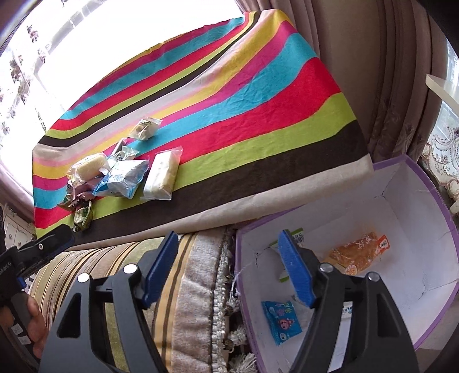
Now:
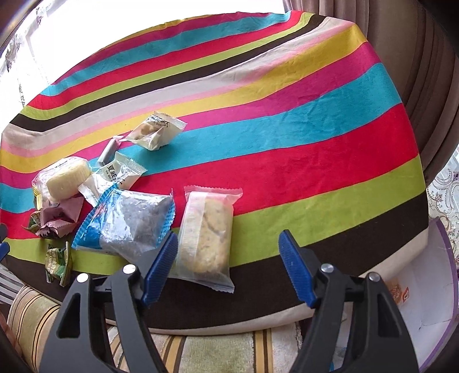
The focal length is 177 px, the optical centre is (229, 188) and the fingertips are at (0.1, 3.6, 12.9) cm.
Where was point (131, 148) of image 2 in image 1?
[132, 143]
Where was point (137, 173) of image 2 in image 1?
[133, 154]
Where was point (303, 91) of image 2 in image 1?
[242, 78]
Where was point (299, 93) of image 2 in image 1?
[239, 80]
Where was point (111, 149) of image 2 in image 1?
[119, 146]
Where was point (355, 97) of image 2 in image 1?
[278, 69]
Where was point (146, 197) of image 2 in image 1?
[134, 161]
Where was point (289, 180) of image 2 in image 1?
[218, 138]
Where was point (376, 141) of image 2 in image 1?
[296, 96]
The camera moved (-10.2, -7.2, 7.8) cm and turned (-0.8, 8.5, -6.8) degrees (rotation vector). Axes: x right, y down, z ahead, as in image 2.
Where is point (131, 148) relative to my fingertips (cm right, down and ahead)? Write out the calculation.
Same point in image 1: (132, 143)
Lens distortion: too large to triangulate
Depth ≈ 22.1 cm
Right of the camera ≈ -14.0 cm
Down from the camera ≈ -5.8 cm
From the fingertips = (right, down, depth) - fingertips = (-14.0, -5.8, 22.1) - (0.1, 3.6, 12.9) = (-14.1, -9.4, 9.2) cm
Between the fingers? no
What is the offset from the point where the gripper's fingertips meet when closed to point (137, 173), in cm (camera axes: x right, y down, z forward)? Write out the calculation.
Same point in image 1: (133, 154)
Lens distortion: too large to triangulate
Depth ≈ 17.9 cm
Right of the camera ≈ -10.3 cm
Down from the camera ≈ -1.8 cm
From the fingertips = (right, down, depth) - fingertips = (-10.3, -1.8, 17.9) - (0.1, 3.6, 12.9) = (-10.4, -5.4, 5.0) cm
Between the fingers? no
